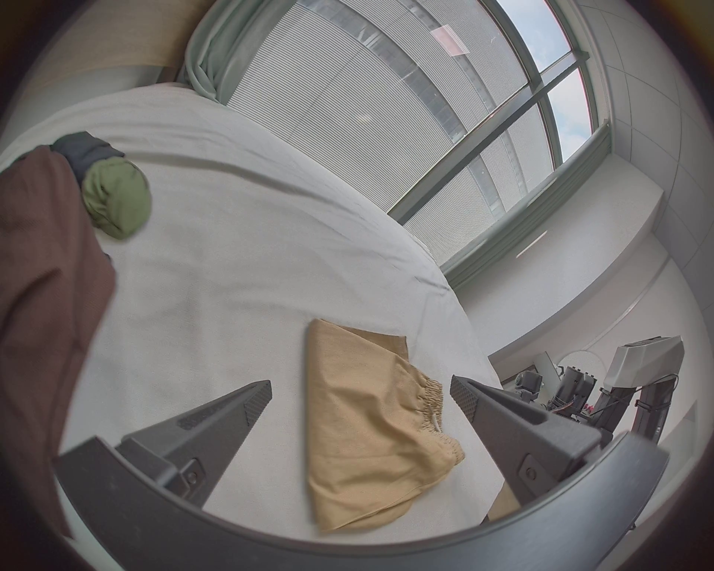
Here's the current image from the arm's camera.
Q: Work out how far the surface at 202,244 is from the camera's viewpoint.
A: It's 21.5 centimetres away.
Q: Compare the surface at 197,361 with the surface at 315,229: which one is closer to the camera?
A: The surface at 197,361, I think.
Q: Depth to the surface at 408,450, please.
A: Its depth is about 18.0 centimetres.
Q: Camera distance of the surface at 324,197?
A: Roughly 59.8 centimetres.
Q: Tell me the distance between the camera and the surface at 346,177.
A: Depth: 114.4 centimetres.
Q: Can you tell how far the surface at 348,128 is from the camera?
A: I'd say 92.3 centimetres.
